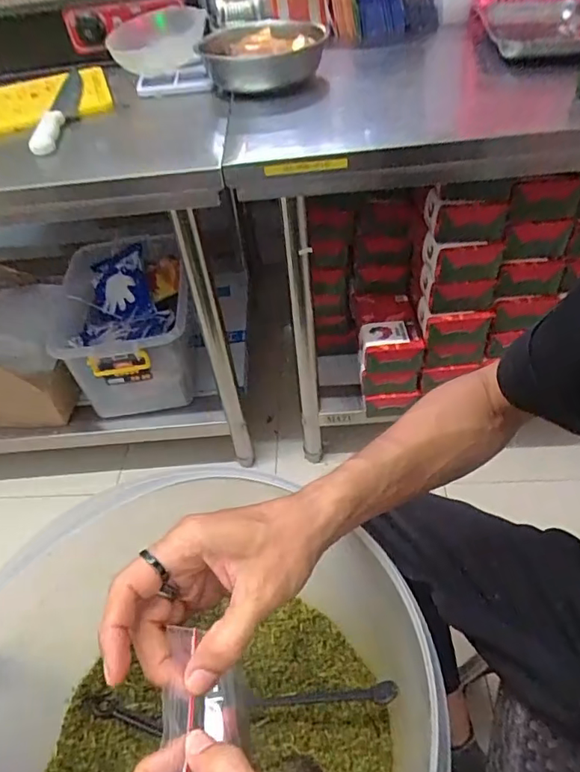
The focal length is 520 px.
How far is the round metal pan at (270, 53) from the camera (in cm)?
87.2
